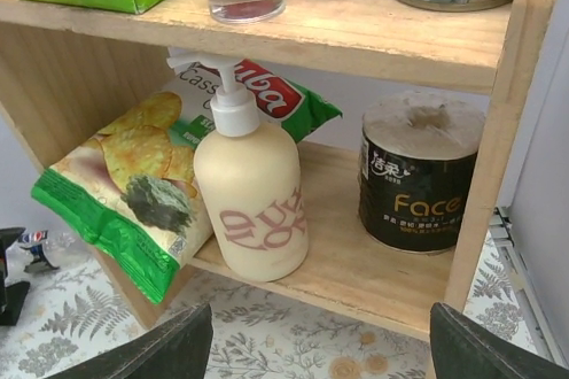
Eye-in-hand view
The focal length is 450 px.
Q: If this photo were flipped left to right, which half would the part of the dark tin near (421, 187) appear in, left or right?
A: left
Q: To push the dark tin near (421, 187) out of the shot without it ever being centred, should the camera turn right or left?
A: left
